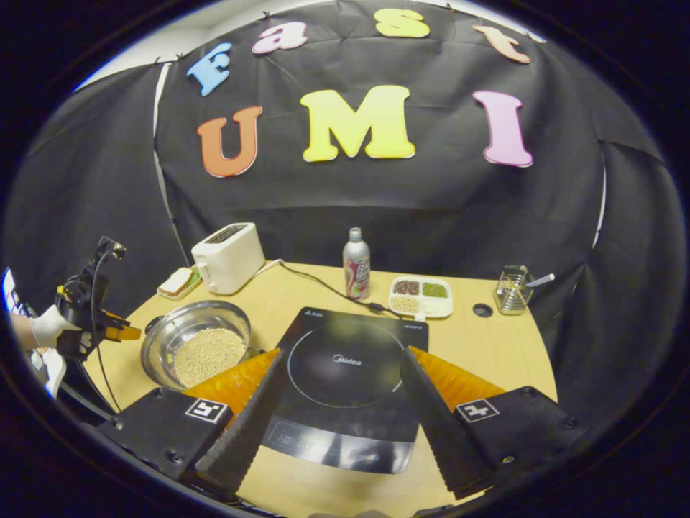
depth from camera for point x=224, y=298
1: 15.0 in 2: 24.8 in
2
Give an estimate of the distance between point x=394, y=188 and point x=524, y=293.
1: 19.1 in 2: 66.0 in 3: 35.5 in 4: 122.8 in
1
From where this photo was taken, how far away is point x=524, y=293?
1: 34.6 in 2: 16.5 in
2
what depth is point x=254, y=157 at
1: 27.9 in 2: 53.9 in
1
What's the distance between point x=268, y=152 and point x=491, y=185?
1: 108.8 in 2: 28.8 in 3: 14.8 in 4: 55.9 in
2
